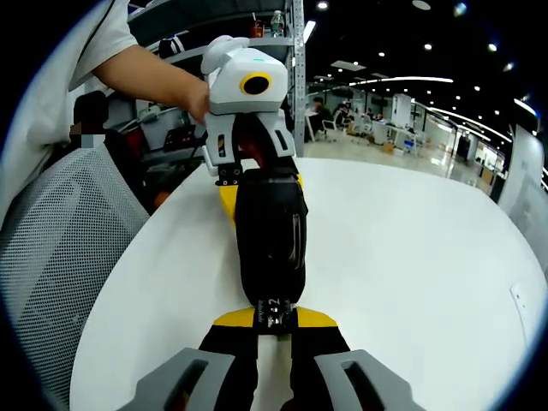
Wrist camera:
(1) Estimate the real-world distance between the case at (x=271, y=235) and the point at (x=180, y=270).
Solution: 4.8 in.
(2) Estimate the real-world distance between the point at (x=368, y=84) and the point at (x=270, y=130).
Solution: 240.7 in.
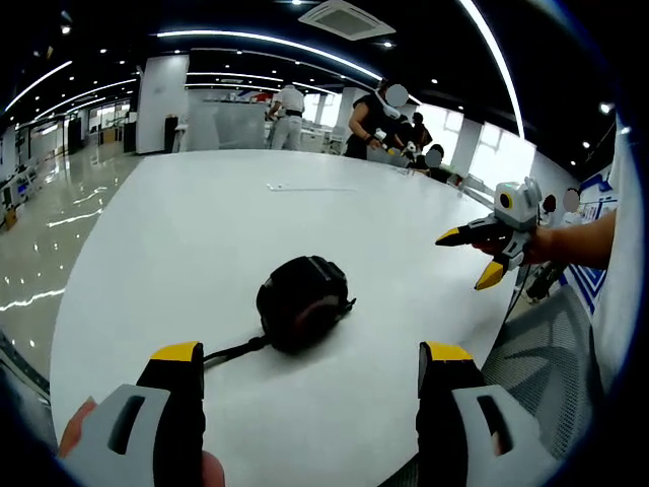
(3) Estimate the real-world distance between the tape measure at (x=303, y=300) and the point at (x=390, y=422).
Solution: 5.8 in.
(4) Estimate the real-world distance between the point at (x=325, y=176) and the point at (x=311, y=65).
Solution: 191.5 in.
